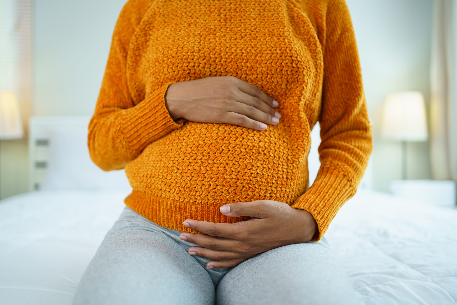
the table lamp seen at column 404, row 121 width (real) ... 0.24 m
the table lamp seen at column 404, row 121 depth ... 1.84 m
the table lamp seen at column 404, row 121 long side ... 0.47 m
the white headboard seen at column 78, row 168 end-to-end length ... 1.61 m
